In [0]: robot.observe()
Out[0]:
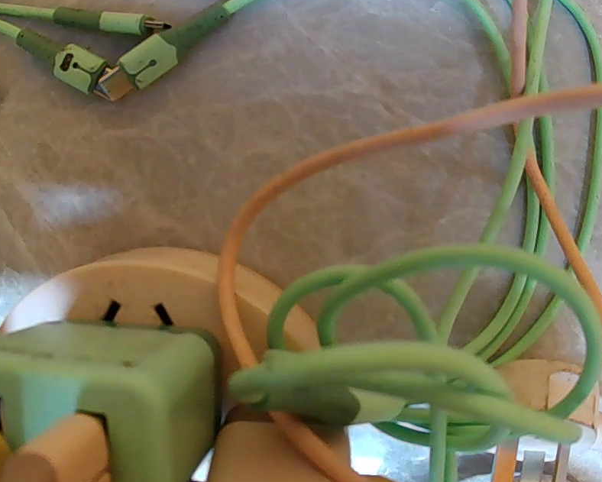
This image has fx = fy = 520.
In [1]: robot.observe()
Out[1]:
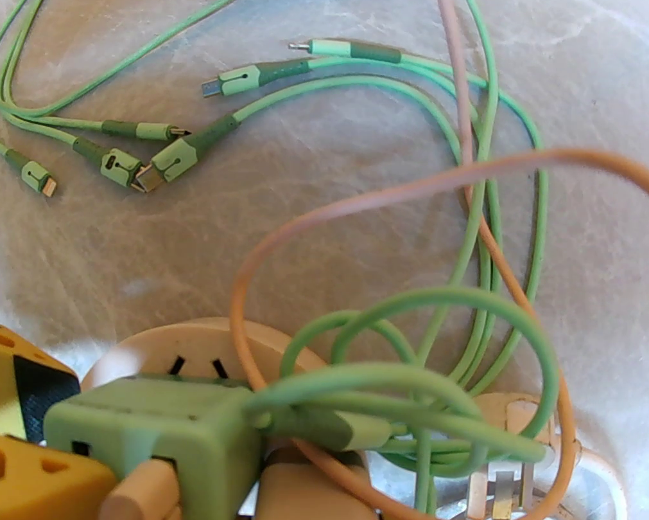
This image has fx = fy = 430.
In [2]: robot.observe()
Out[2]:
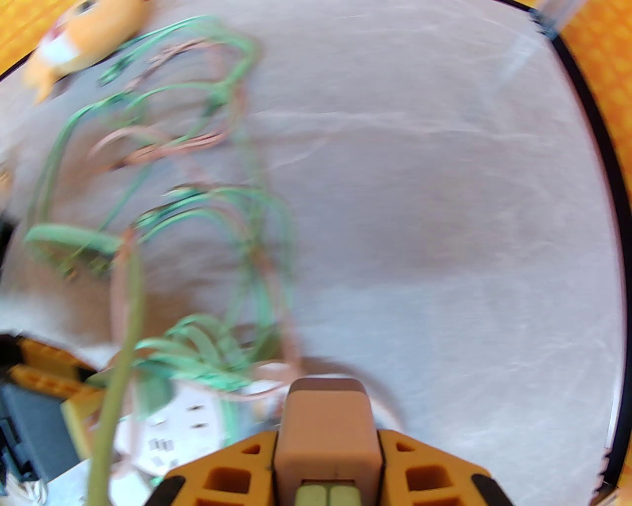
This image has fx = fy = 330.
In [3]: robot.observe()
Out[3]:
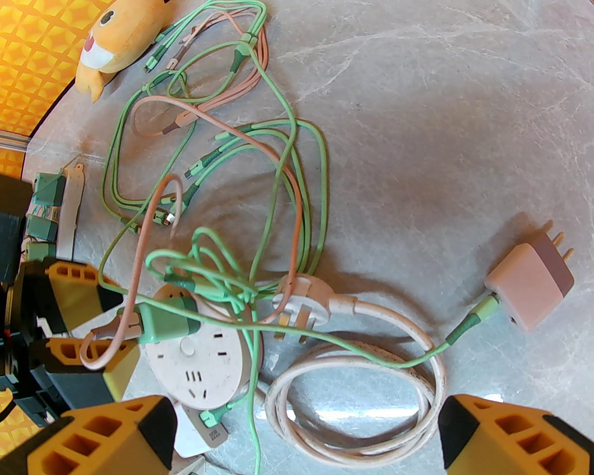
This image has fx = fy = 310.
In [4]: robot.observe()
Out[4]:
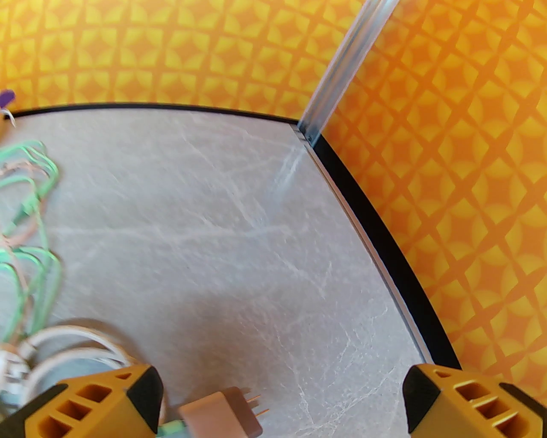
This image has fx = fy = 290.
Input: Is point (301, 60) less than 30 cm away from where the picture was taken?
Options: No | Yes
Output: No
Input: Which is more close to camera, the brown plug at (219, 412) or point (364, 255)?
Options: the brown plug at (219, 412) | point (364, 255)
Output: the brown plug at (219, 412)
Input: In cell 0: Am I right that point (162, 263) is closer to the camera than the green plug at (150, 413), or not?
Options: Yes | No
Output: No
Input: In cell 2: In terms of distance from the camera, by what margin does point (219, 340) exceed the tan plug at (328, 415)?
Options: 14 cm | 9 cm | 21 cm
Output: 14 cm
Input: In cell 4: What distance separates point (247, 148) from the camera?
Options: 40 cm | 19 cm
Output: 40 cm
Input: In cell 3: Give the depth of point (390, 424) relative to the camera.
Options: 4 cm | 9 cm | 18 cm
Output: 18 cm
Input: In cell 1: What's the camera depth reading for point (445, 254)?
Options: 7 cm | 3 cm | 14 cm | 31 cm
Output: 14 cm
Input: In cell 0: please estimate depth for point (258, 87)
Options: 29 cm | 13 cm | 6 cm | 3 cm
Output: 13 cm
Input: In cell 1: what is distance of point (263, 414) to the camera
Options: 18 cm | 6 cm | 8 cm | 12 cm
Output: 8 cm
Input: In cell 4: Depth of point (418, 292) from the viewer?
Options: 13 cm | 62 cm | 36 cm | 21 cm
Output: 36 cm
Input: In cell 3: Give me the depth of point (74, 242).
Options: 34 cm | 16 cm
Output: 34 cm
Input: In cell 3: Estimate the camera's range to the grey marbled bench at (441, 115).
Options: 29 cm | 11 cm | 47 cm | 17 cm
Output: 17 cm
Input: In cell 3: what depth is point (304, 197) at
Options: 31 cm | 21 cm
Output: 21 cm
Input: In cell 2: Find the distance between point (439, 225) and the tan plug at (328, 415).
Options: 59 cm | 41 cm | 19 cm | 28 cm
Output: 19 cm
